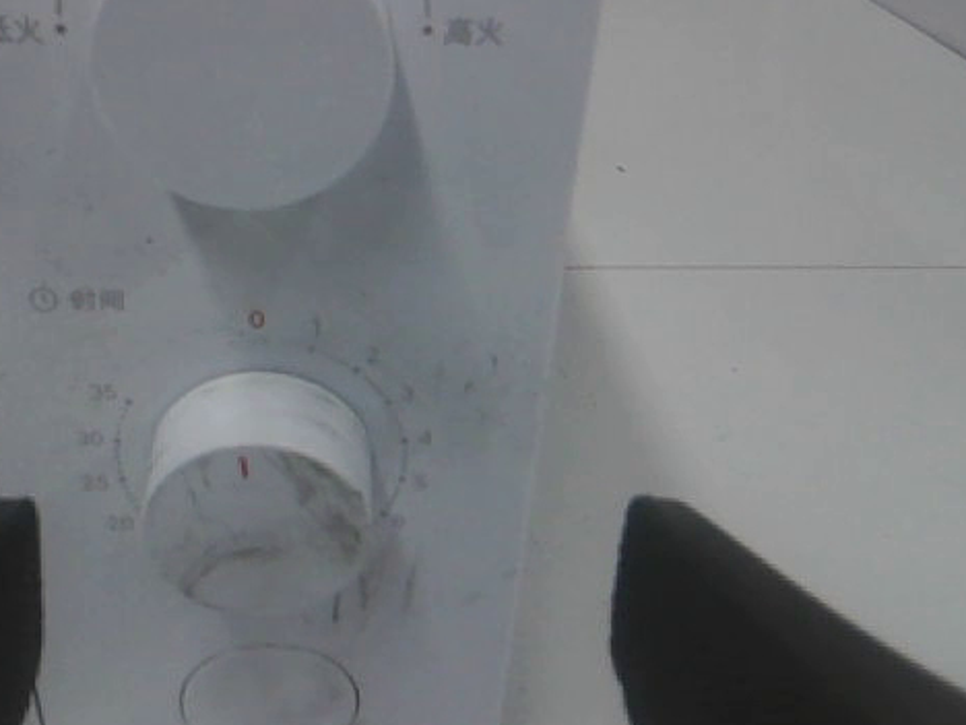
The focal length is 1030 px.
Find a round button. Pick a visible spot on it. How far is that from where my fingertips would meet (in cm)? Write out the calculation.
Where the fingertips would meet: at (333, 570), depth ≈ 12.0 cm
Round button: at (261, 703), depth ≈ 20.8 cm
Forward = object depth - fingertip depth = 20.8 - 12.0 = 8.8 cm
Right of the fingertips ≈ -1.4 cm
Down from the fingertips ≈ 4.9 cm
Straight-line distance = √(forward² + right² + down²) = √(8.8² + (-1.4)² + 4.9²) = 10.2 cm
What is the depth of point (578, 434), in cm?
35.9
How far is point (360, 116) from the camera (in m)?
0.127
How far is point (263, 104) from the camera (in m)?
0.126
